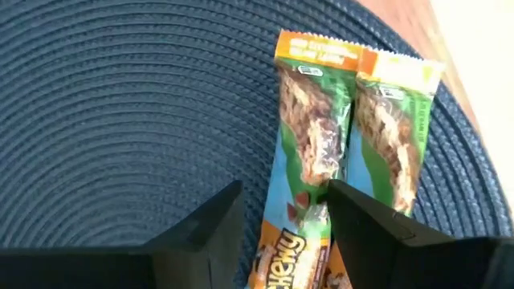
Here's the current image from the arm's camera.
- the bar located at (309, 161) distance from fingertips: 15 mm.
